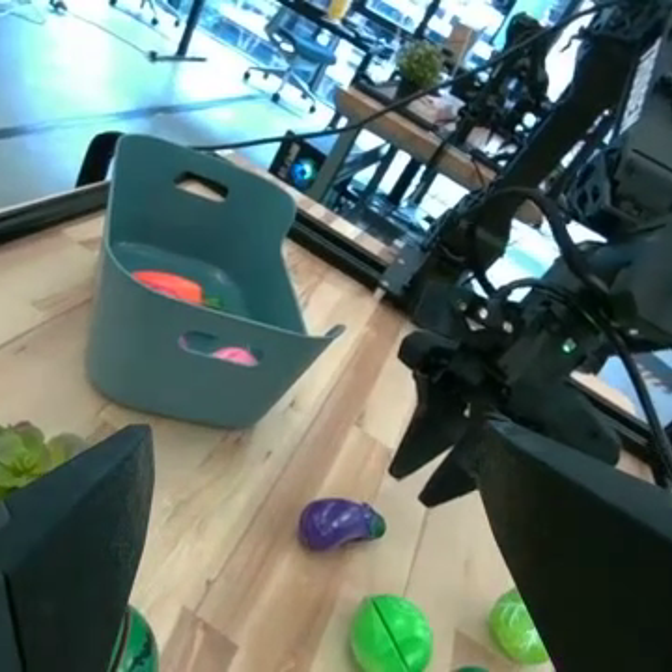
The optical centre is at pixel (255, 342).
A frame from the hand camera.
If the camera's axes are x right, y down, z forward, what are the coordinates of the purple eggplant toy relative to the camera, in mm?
(61, 131, 427)

